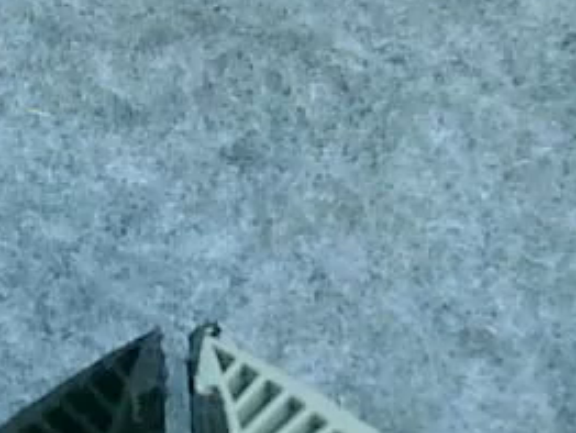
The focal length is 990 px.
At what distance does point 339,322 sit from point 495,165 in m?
0.030

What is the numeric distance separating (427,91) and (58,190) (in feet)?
0.172

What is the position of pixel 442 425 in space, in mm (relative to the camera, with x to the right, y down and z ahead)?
(21, 28, 134)

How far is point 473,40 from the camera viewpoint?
0.138 meters

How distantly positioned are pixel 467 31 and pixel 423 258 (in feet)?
0.104

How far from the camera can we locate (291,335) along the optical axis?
0.440 ft

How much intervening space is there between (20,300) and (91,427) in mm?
32

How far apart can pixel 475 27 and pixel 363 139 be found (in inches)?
0.85

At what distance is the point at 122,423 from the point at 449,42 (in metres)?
0.068

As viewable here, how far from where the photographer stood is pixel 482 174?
13.7 centimetres

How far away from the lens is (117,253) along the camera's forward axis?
0.134 m

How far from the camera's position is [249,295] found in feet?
0.441

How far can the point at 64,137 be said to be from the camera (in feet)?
0.444

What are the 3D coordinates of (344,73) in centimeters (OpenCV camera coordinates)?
(0.8, -2.0, 13.7)

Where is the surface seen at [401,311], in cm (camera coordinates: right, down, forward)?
(1.5, 1.3, 13.5)

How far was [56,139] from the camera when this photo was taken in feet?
0.443

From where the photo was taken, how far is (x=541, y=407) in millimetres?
135

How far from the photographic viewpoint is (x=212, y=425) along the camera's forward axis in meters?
0.112
